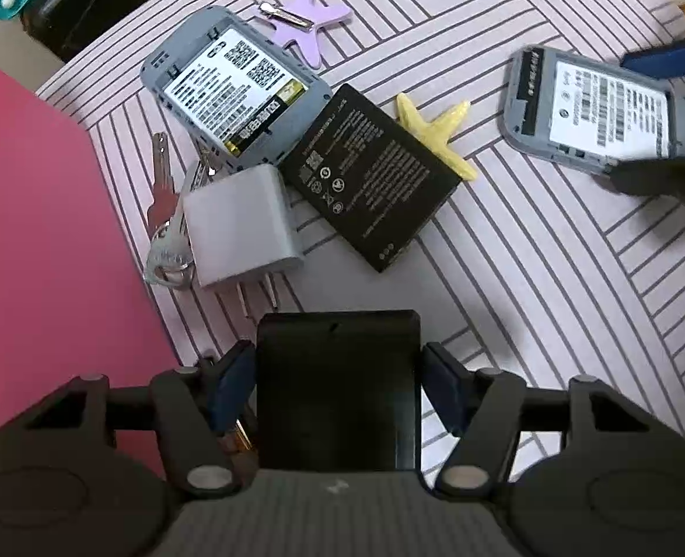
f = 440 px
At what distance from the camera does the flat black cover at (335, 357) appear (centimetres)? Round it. Around 15 centimetres
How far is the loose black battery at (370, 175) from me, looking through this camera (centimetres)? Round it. Around 17 centimetres
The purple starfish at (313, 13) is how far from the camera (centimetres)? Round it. Around 19 centimetres
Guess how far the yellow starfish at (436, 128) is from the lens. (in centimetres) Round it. Around 17 centimetres
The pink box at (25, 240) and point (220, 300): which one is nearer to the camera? The pink box at (25, 240)
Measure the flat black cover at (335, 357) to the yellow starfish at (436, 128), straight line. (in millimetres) Around 99 millimetres
